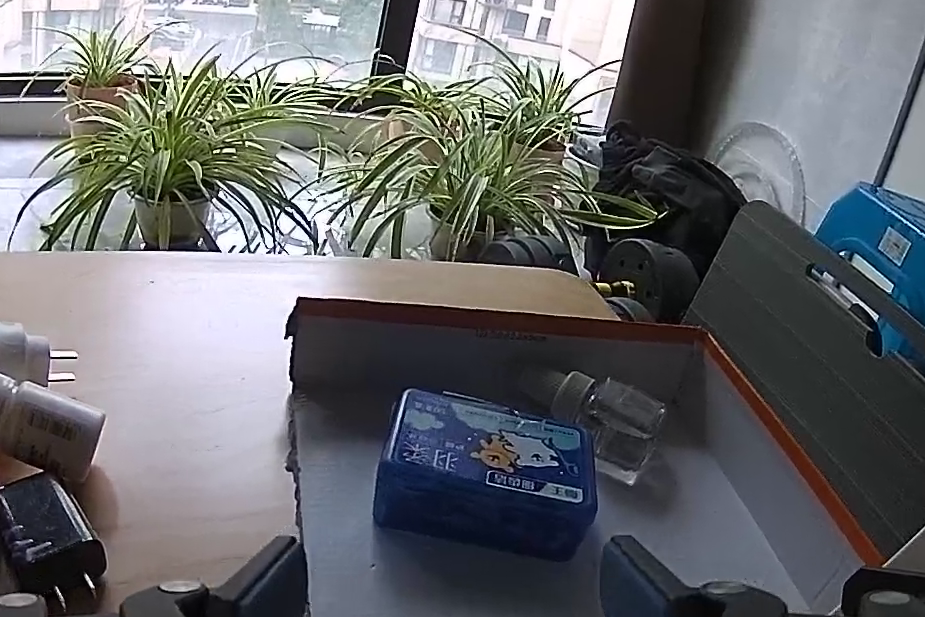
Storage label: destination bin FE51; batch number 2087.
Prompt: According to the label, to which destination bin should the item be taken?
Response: FE51

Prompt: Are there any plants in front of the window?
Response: Yes, there are.

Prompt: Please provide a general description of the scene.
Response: A wooden table holds a shallow open box containing a blue case and a small clear bottle, with a white bottle and plug-in adapters to the left. Several potted plants with long, striped leaves stand near a window in the background. The two jaws of a gripper are visible at the bottom edge.

Prompt: Need the closer of the black charger located at x=45, y=533 and the blue packet located at x=485, y=488 to the camera.
Response: the black charger

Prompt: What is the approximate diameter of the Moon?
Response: About 3,474 kilometres

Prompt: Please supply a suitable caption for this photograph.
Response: Gripper facing a tabletop near potted plants

